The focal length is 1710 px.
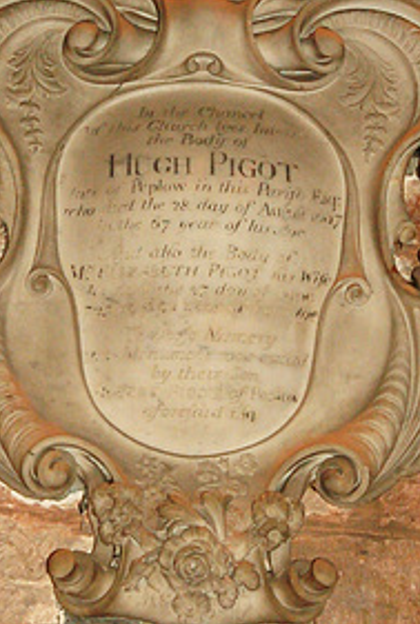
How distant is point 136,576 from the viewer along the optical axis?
112 inches

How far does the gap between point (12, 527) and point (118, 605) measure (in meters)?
0.27

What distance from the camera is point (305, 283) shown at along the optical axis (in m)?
2.98

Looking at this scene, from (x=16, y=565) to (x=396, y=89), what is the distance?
108 centimetres

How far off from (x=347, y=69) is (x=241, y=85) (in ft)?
0.69

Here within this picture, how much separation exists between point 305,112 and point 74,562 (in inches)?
34.9

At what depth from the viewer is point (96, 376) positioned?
2.93m

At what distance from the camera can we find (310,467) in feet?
9.55

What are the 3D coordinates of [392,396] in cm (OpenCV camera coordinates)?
(31, 14, 293)

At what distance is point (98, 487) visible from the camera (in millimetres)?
2885

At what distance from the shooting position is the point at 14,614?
2.97 meters

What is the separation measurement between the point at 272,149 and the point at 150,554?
736 millimetres

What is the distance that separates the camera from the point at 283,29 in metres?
3.06

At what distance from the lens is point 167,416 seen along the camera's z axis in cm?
290

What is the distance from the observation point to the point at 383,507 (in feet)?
9.96

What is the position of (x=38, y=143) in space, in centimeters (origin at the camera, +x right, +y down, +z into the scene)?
(-31, -30, 305)

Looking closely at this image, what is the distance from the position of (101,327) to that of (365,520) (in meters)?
0.58

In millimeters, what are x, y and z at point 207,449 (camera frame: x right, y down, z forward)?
(-4, 232, 2892)
